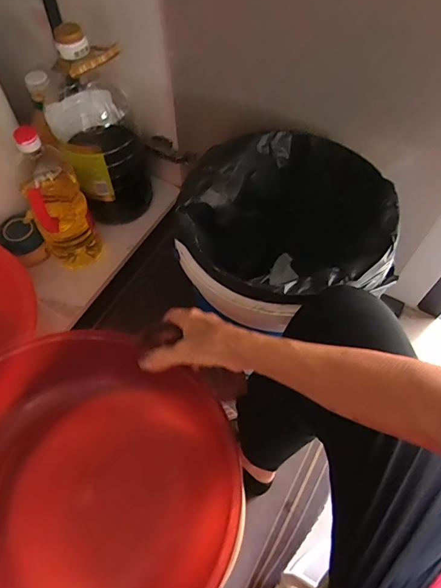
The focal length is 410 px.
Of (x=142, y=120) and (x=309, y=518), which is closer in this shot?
(x=309, y=518)

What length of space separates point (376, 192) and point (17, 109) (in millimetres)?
737

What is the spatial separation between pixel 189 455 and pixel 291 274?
35.8cm

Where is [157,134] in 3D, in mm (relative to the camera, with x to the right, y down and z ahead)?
(-128, -322, 849)

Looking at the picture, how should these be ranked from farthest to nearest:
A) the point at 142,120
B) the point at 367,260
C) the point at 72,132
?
the point at 142,120, the point at 72,132, the point at 367,260

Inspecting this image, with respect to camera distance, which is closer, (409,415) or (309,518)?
(409,415)

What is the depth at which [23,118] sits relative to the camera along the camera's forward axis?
0.873m

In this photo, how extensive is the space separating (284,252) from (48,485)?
0.537m

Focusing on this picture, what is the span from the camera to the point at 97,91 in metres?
0.663

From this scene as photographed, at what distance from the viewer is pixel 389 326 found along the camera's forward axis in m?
0.435

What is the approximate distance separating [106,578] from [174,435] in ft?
0.699

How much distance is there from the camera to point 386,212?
53.5cm

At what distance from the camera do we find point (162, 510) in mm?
614

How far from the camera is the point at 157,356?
435 mm

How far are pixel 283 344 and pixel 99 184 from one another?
0.558m

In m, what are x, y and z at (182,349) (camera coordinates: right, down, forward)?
(-0.040, 0.058, 0.422)

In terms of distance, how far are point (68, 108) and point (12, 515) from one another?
2.059ft

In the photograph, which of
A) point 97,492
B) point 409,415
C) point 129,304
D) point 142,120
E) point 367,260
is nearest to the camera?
point 409,415

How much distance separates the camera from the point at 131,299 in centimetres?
95.0

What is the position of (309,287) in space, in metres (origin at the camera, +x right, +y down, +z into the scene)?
(0.104, -0.007, 0.481)

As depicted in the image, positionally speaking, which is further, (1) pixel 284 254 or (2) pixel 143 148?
(2) pixel 143 148

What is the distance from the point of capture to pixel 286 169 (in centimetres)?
65.4

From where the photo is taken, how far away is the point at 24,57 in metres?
0.815
